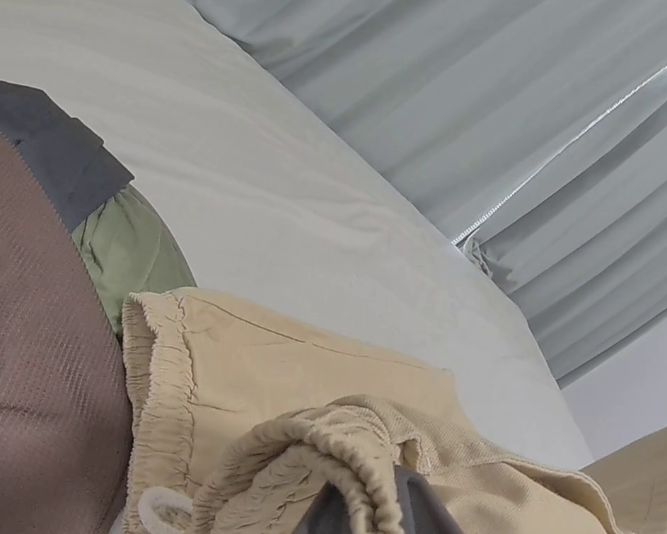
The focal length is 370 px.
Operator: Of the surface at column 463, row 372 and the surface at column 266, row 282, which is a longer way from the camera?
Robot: The surface at column 463, row 372, by depth.
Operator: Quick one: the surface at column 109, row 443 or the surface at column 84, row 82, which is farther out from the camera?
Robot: The surface at column 84, row 82 is the more distant one.
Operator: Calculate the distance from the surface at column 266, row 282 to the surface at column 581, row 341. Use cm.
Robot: The distance is about 197.3 centimetres.
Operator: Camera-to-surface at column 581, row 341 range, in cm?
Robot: Its depth is about 170.3 centimetres.
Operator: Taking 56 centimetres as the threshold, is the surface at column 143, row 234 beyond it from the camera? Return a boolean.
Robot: False
